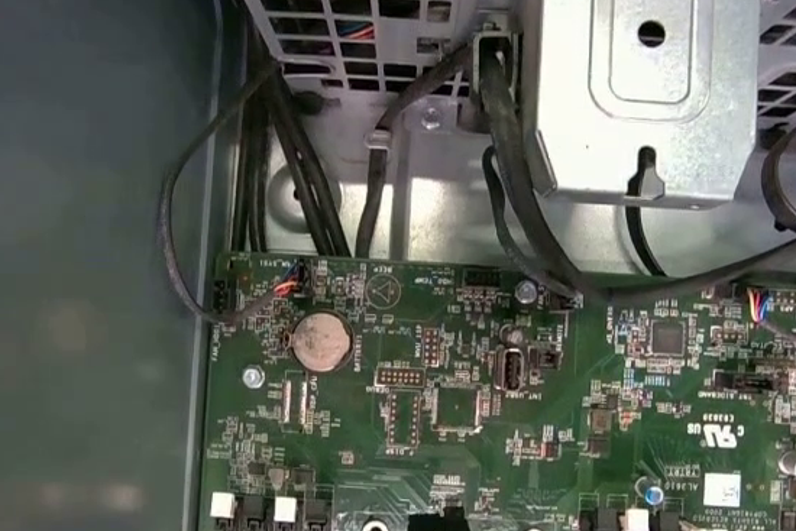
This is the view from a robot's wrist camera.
<question>the coin battery how wide
Use cm. Leave out the unit.</question>
<answer>2.0</answer>
<question>I'd like to know the distance between the coin battery at [324, 342] and the green motherboard at [424, 413]. Use cm. Leave out the unit.</question>
<answer>4.3</answer>
